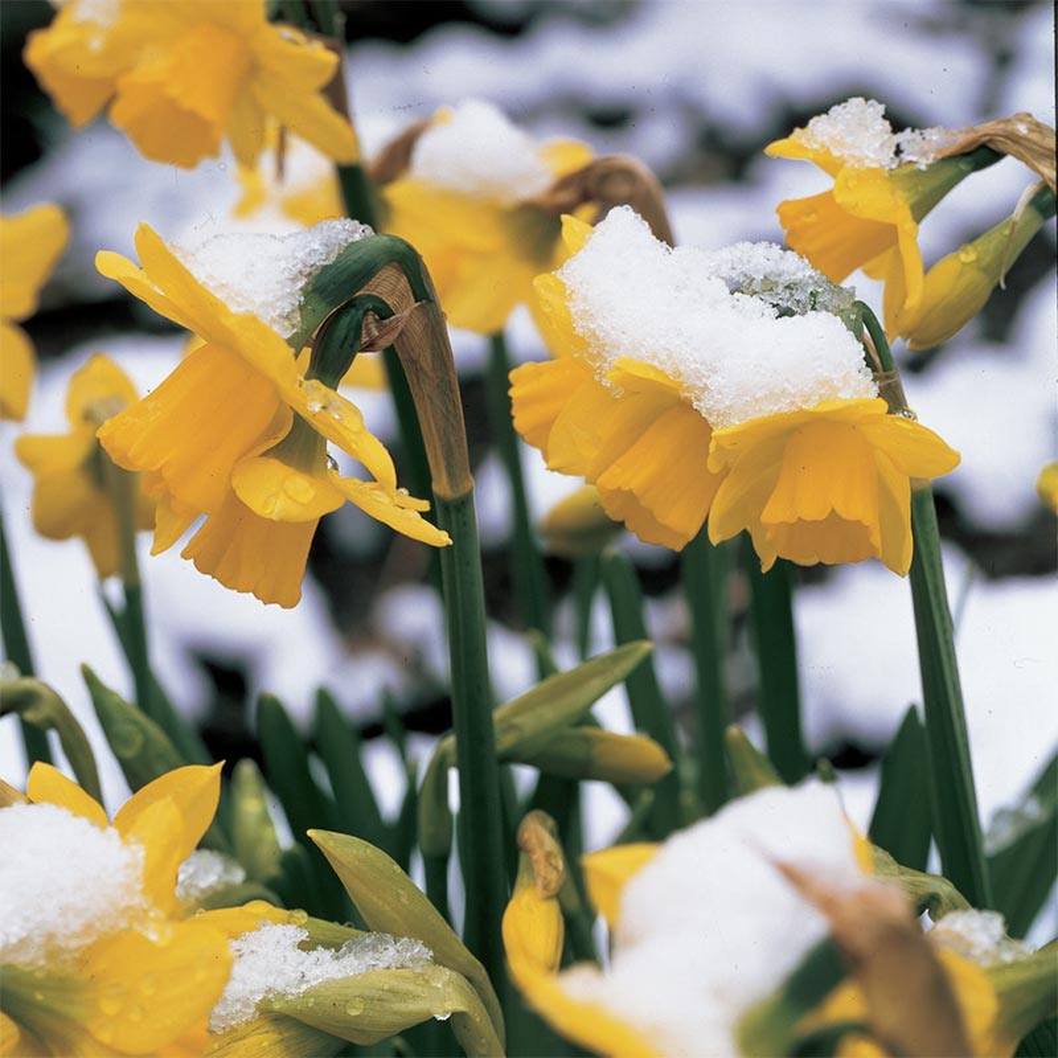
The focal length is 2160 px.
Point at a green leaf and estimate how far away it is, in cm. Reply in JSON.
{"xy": [298, 795], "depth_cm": 42.9}
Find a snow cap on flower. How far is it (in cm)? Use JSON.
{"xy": [710, 323], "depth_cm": 30.0}
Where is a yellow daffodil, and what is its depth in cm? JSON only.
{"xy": [242, 439], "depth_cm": 29.8}
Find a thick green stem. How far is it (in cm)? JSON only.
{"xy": [940, 681], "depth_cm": 33.6}
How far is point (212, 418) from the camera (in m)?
0.299
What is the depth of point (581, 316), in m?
0.302
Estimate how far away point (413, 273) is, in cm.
30.9
